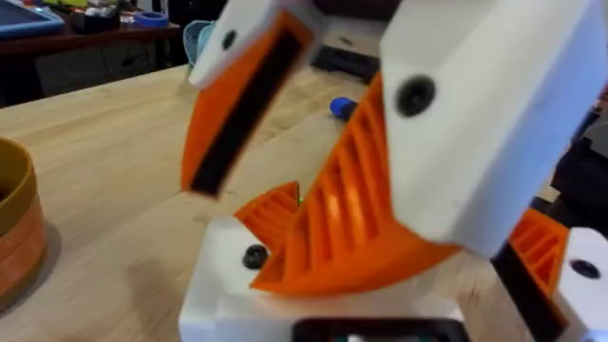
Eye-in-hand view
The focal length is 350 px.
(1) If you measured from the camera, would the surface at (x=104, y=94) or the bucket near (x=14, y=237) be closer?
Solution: Measured from the camera, the closer of the surface at (x=104, y=94) and the bucket near (x=14, y=237) is the bucket near (x=14, y=237).
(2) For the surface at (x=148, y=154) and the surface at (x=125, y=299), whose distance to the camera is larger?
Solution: Comparing the surface at (x=148, y=154) with the surface at (x=125, y=299), the object at greater depth is the surface at (x=148, y=154).
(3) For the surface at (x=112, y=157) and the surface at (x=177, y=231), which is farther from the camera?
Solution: Of the surface at (x=112, y=157) and the surface at (x=177, y=231), the more distant from the viewpoint is the surface at (x=112, y=157).
